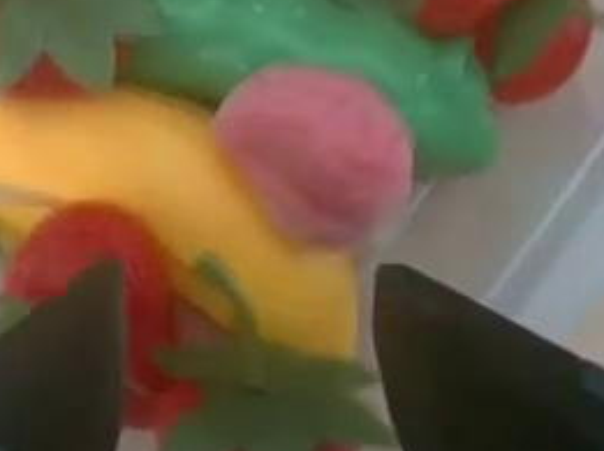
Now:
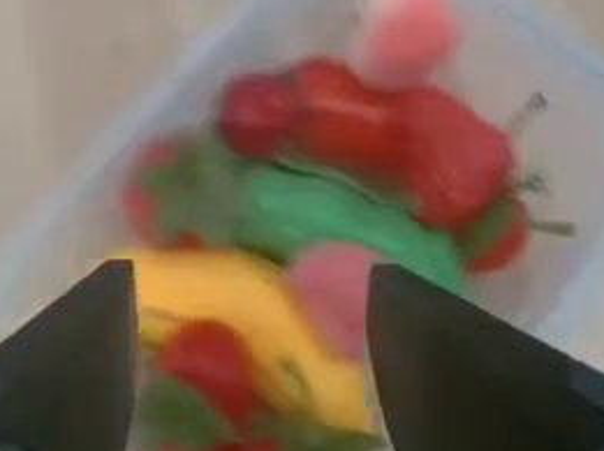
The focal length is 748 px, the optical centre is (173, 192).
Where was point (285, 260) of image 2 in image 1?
[210, 100]
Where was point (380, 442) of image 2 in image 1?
[368, 378]
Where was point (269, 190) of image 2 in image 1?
out of view
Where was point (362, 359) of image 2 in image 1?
[336, 250]
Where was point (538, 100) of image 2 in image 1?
out of view
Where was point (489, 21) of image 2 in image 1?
out of view
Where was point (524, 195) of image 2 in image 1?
out of view
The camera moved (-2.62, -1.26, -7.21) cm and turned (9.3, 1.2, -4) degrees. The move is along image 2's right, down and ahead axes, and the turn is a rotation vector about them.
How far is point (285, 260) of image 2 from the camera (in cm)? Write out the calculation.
Match in image 1: (210, 100)
Lens distortion: small
Corrected for the turn = (210, 100) rotated by (-9.3, -1.2, 4) degrees = (196, 224)
Disparity in x = 196 − 285 = -89 px
Pixels from centre = 196 − 173 = 23 px
Depth = (focal length × move right − pixels from centre × move ahead) ÷ disparity = (748 × (-2.62) − 23 × (-7.21)) ÷ (-89) = (-1959.76 − (-165.83)) ÷ (-89) = -1793.93 ÷ (-89) = 20.2 cm
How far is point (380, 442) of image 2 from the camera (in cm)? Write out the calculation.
Match in image 1: (368, 378)
Lens distortion: small
Corrected for the turn = (368, 378) rotated by (-9.3, -1.2, 4) degrees = (344, 526)
Disparity in y = 526 − 442 = 84 px
Pixels from centre = 526 − 192 = 334 px
Depth = (focal length × move down − pixels from centre × move ahead) ÷ disparity = (748 × (-1.26) − 334 × (-7.21)) ÷ 84 = (-942.48 − (-2408.14)) ÷ 84 = 1465.66 ÷ 84 = 17.4 cm
